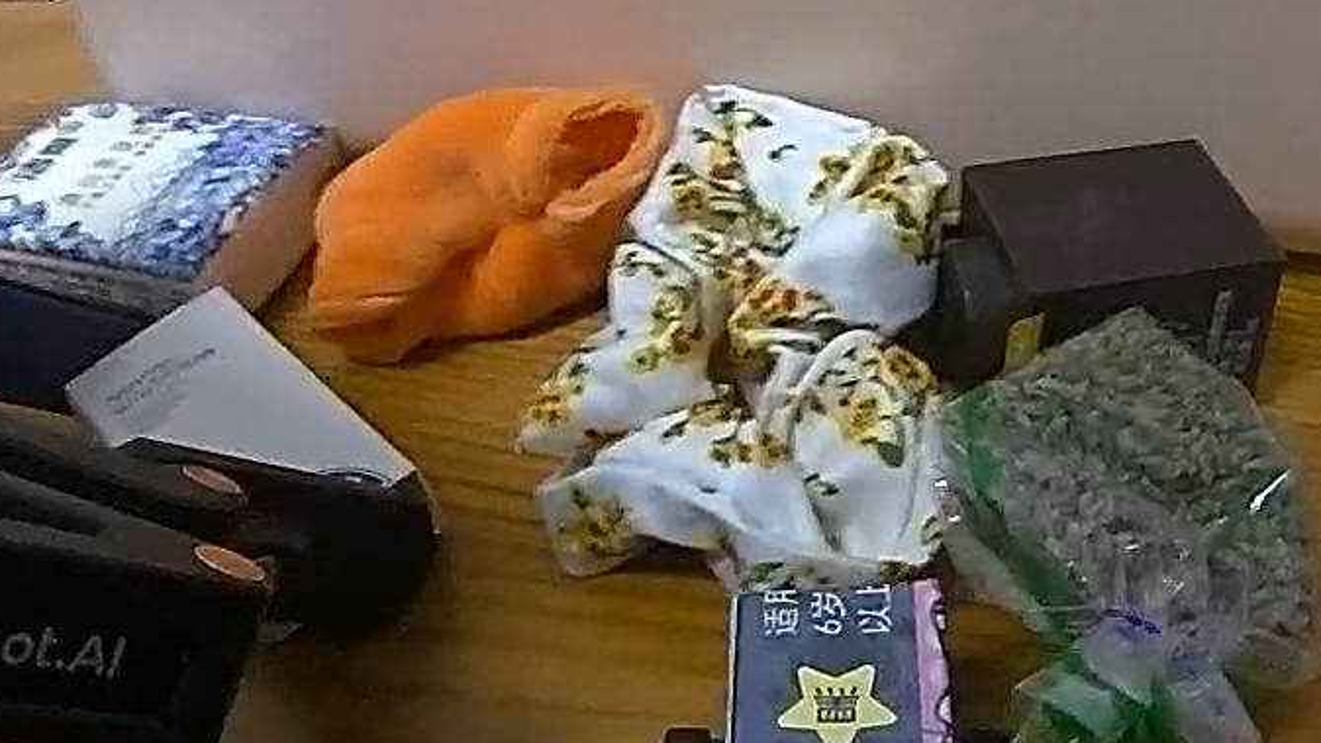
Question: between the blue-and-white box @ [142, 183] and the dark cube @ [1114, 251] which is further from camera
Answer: the blue-and-white box

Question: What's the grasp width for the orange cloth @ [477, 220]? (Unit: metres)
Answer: 0.040 metres

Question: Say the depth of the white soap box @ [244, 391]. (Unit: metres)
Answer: 0.195 metres

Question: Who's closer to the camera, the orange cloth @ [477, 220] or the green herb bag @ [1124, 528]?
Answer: the green herb bag

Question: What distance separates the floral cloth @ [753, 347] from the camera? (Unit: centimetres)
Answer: 20.3 centimetres

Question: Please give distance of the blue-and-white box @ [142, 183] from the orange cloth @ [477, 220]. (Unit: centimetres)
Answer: 7.0 centimetres

